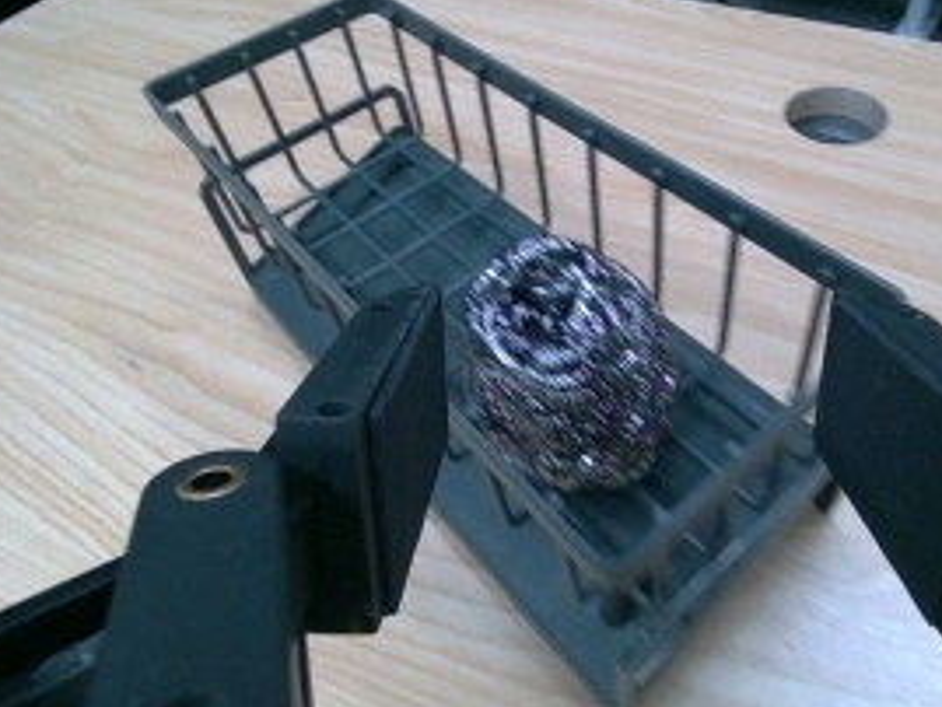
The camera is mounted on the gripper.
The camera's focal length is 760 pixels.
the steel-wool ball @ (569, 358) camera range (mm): 166
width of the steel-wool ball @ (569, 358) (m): 0.051
